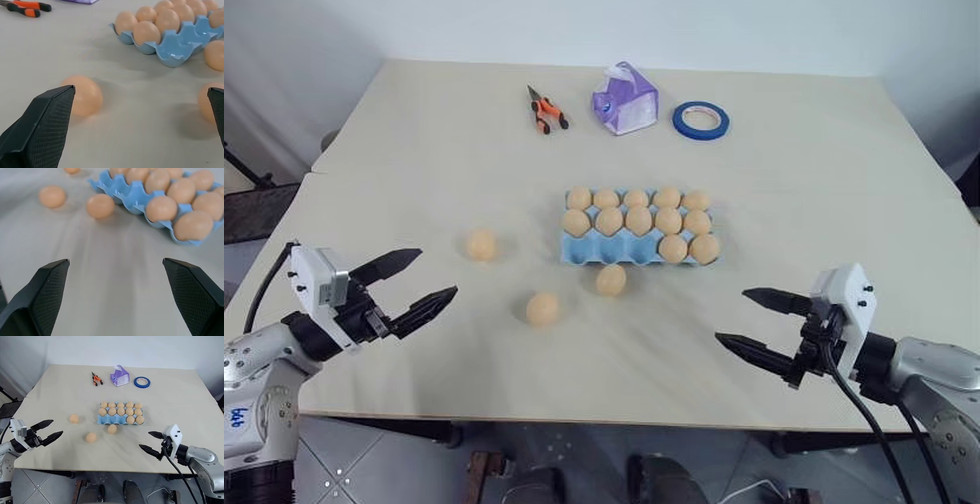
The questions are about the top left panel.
- estimated depth of the egg carton at (178, 45): 0.275 meters
- the surface at (56, 105) z-depth: 0.080 meters
- farther of the surface at (39, 16) and the surface at (27, 115): The surface at (39, 16)
